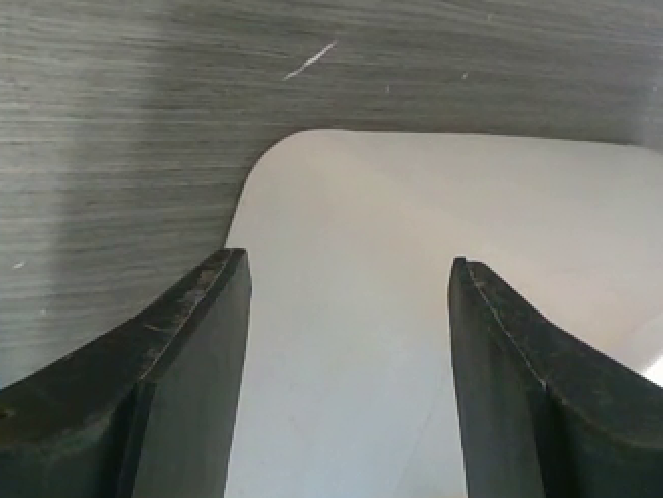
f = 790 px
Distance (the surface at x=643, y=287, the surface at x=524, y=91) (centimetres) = 18.4
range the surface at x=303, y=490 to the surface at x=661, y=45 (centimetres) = 30.8
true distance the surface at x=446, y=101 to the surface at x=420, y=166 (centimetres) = 6.9
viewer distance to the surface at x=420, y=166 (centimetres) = 29.2
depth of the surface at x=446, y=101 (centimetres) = 34.9
